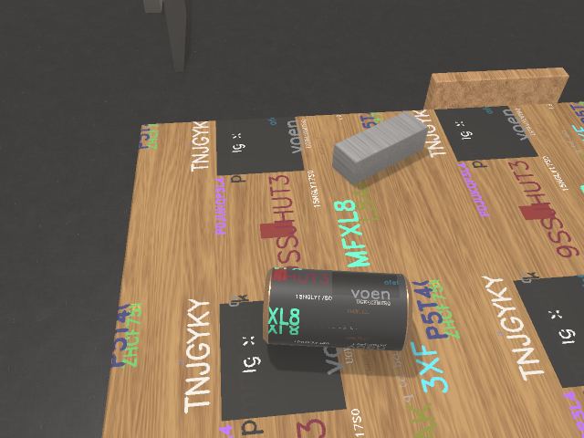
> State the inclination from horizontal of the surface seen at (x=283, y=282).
3°
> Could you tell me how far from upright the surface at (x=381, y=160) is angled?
0°
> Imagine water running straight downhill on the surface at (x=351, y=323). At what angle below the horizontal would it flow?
53°
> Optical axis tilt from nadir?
42°
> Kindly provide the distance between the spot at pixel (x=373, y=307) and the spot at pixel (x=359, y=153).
22.1 centimeters
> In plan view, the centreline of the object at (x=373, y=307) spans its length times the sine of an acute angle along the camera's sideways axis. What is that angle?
88°
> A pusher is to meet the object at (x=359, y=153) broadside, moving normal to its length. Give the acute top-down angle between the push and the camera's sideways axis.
54°
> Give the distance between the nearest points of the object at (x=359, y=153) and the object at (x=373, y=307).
15.5 centimeters
